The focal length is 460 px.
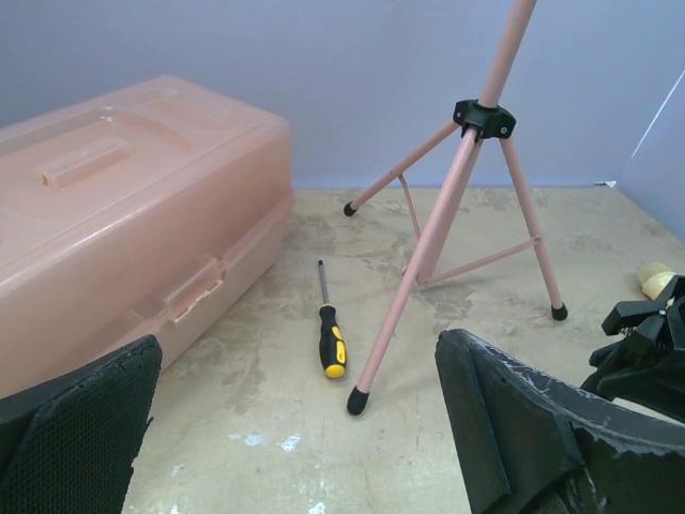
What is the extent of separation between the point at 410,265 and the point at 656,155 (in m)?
0.78

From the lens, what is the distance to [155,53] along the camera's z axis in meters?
0.64

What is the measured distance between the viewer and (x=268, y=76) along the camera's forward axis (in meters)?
0.70

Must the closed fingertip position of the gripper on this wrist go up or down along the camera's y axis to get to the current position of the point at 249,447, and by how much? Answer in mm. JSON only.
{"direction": "down", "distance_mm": 156}

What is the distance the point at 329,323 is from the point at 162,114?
0.29 metres

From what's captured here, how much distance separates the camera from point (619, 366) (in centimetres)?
35.3

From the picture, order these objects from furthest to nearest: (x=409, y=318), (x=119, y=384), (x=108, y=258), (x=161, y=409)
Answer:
(x=409, y=318) > (x=161, y=409) > (x=108, y=258) > (x=119, y=384)

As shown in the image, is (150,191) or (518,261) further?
(518,261)

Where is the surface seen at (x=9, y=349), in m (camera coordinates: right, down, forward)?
(-0.220, 0.061, 0.294)

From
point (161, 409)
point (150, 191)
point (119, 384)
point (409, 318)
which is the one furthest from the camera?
point (409, 318)

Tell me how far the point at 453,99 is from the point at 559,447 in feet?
2.63

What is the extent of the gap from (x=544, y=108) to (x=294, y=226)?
1.741ft

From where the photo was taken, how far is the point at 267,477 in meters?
0.42

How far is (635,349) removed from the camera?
0.34 m

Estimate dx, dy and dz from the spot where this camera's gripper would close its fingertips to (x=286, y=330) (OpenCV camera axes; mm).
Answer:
(-56, 62, 405)

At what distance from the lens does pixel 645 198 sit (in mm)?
974

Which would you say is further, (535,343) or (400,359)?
(535,343)

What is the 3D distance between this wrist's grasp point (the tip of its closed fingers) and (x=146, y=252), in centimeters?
27.7

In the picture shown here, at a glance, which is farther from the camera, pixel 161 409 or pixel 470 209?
pixel 470 209

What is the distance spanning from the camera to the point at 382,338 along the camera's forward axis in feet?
1.54

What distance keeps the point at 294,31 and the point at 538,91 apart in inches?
18.15

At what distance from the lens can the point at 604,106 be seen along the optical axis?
902mm

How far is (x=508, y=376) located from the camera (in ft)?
0.34

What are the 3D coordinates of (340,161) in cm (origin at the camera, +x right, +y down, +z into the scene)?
(-0.4, -17.0, 82.3)

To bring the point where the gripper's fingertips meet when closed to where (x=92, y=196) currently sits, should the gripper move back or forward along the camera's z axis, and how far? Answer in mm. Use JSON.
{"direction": "forward", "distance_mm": 211}

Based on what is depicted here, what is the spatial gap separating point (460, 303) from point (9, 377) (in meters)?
0.51

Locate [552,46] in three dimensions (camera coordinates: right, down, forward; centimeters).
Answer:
(36.0, -36.0, 79.6)
